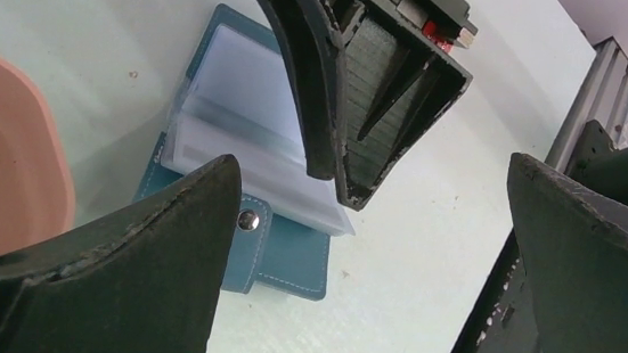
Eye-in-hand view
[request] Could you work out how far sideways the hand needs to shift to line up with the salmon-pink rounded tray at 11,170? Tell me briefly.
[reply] 154 mm to the left, more or less.
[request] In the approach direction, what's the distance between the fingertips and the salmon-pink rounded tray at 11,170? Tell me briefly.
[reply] About 30 mm along the axis.
